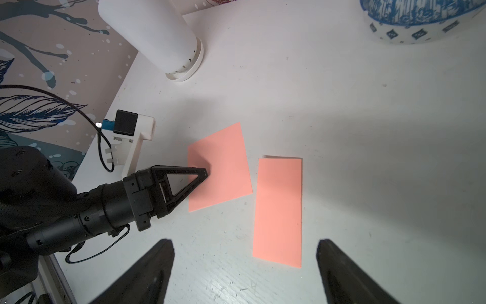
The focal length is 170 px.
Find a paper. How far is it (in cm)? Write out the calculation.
Pixel: (277, 234)
Edge pixels: (255, 212), (301, 213)
Size in pixels = sqrt((301 - 255)^2 + (213 - 212)^2) = 46 px
True size ≈ 6.0 cm
Depth = focal length * true size / size in pixels = 170 * 6.0 / 46 = 22.2 cm
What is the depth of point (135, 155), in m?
0.237
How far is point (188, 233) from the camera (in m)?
0.271
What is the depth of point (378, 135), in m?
0.200
